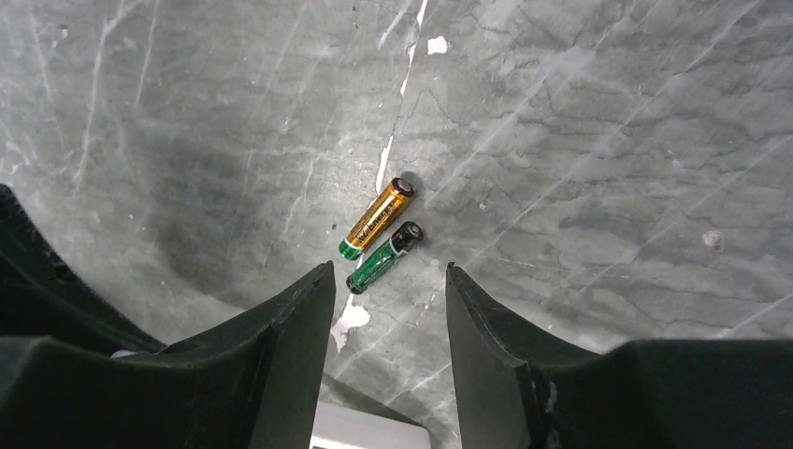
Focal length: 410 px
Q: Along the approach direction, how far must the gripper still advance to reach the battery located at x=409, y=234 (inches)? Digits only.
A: 0.8
